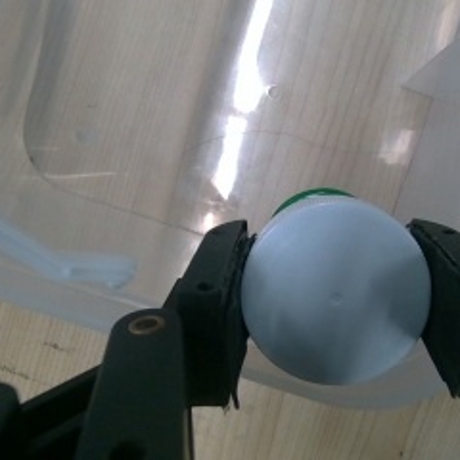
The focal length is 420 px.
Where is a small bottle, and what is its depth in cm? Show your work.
Pixel: (336, 288)
Edges: (242, 289), (430, 289)
Size in the image = 430 − 242 = 188 px
True size ≈ 3.7 cm
Depth = focal length × true size ÷ size in the image = 420 × 3.7 ÷ 188 = 8.3 cm
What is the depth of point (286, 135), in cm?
18.7
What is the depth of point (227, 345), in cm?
7.4
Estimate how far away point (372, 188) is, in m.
0.190
